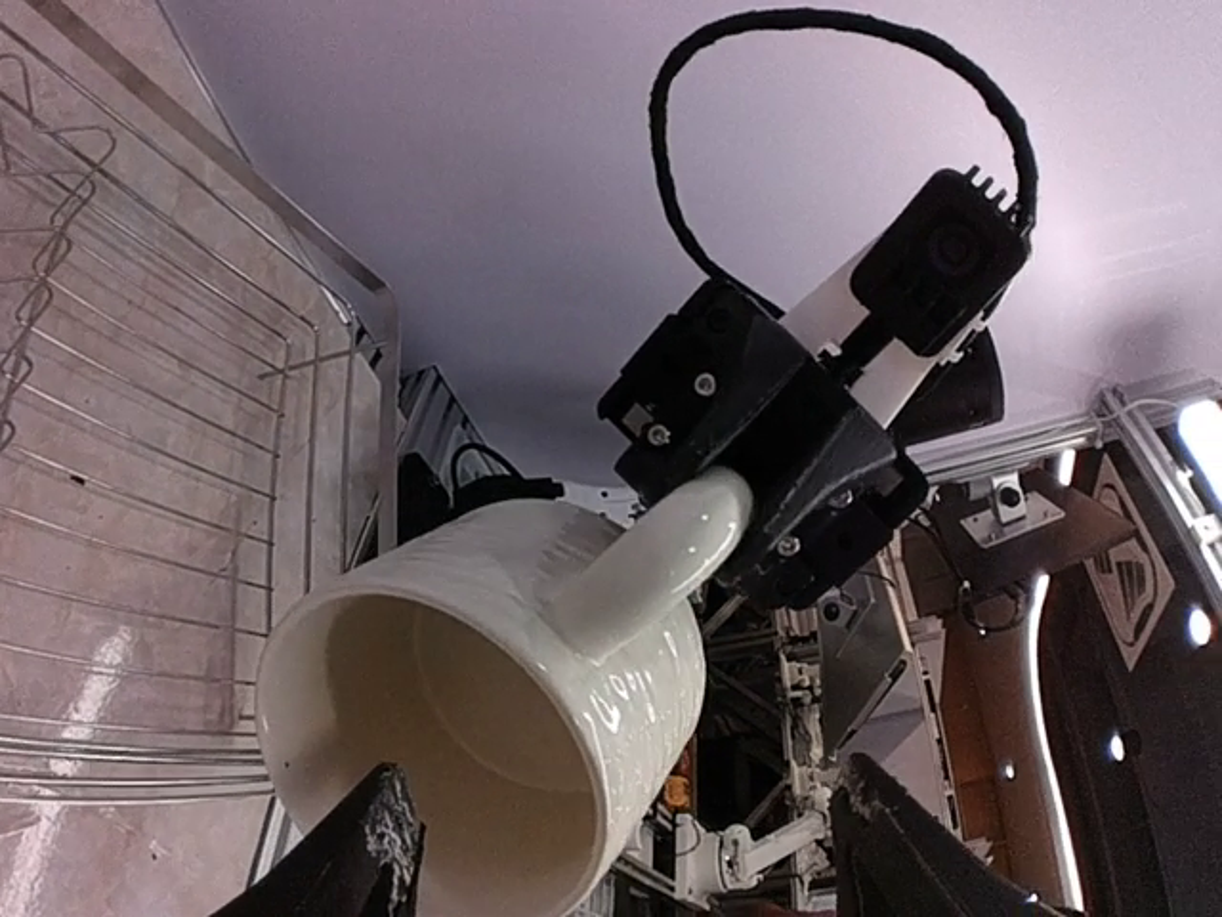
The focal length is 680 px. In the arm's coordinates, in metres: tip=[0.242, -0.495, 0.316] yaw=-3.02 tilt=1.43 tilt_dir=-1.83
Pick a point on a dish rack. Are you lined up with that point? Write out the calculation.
Dish rack: at (201, 425)
Where the gripper would land, going straight down: left of the picture
Offset right in the picture ~ 0.056 m
Offset up in the picture ~ 0.240 m
Picture right, in the arm's axes = (cos(yaw), sin(yaw)) = (cos(-3.02), sin(-3.02)) = (-0.993, -0.121)
Picture up, in the arm's axes = (-sin(yaw), cos(yaw)) = (0.121, -0.993)
Move = offset right * picture right + offset up * picture up = 0.056 * (-0.993, -0.121) + 0.240 * (0.121, -0.993) = (-0.027, -0.245) m
Goal = tip + move = (0.242, -0.495) + (-0.027, -0.245) = (0.215, -0.740) m
Length of the move = sqrt((-0.027)**2 + (-0.245)**2) = 0.246 m
Lined up (within 0.02 m)? 0.246 >= 0.02, so no
